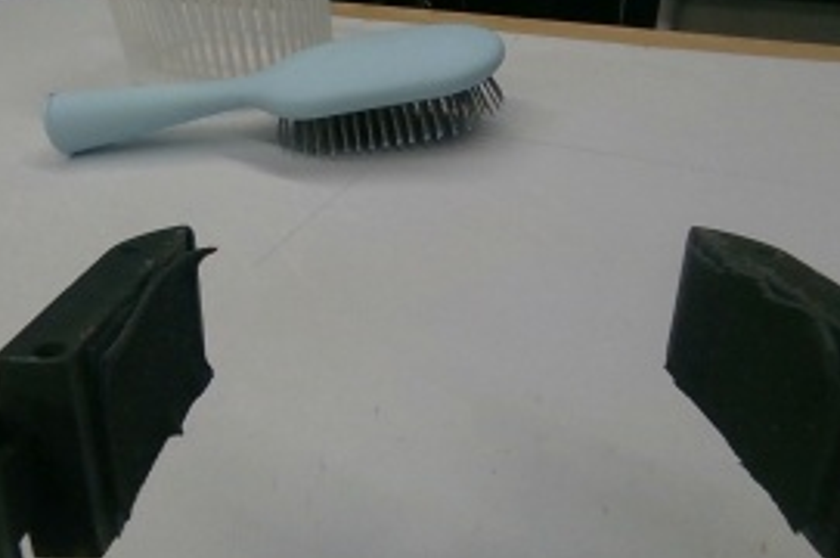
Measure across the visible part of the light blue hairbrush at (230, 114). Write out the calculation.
Physical size ≈ 21.4 cm
Endpoints: (51, 142), (492, 74)
Apparent size = sqrt((492 - 51)^2 + (142 - 74)^2) = 446 px
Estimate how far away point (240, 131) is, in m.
0.349
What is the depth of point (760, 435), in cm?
8.1
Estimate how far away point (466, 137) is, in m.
0.324
